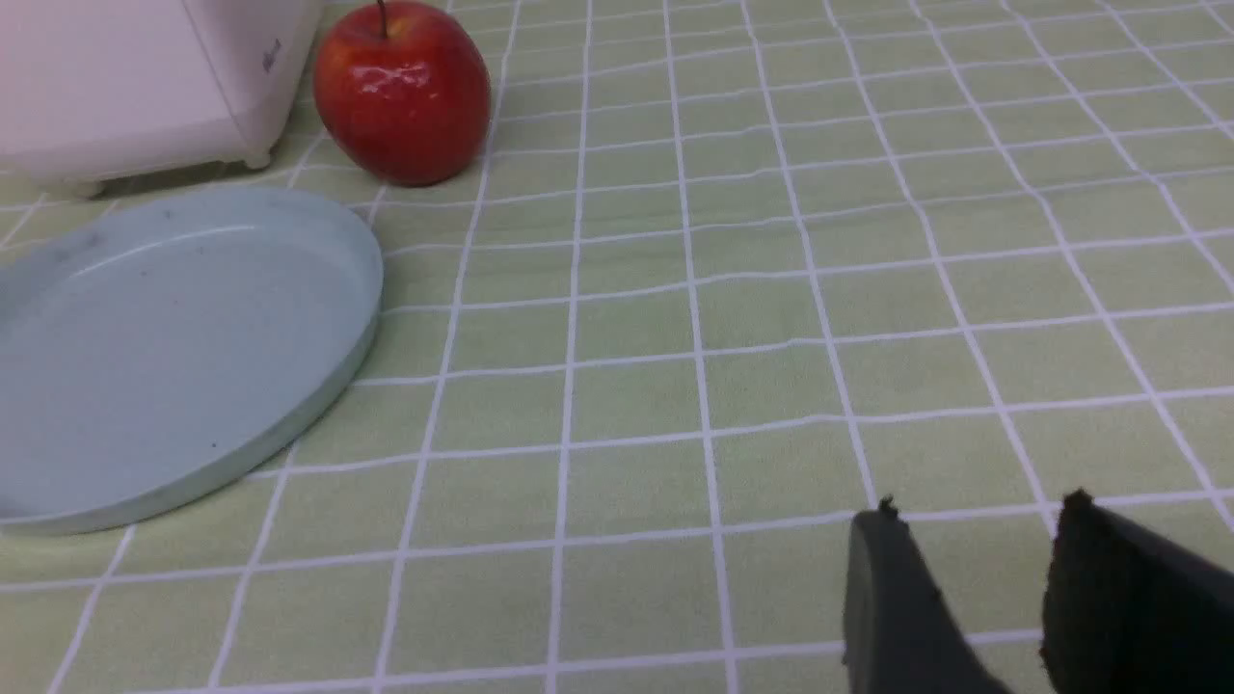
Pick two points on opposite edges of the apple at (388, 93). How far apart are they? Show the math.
True span ≈ 7.7 cm
Edge pixels: (313, 93), (490, 93)
Apparent span = 490 − 313 = 177 px
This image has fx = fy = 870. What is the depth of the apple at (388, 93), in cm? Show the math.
Distance = focal length × true span / apparent span = 870 × 7.7 / 177 = 37.8 cm
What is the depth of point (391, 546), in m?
0.27
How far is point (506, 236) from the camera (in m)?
0.39
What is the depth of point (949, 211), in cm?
35.8
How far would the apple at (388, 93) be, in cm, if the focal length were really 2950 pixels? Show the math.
Distance = focal length × true span / apparent span = 2950 × 7.7 / 177 = 128.3 cm
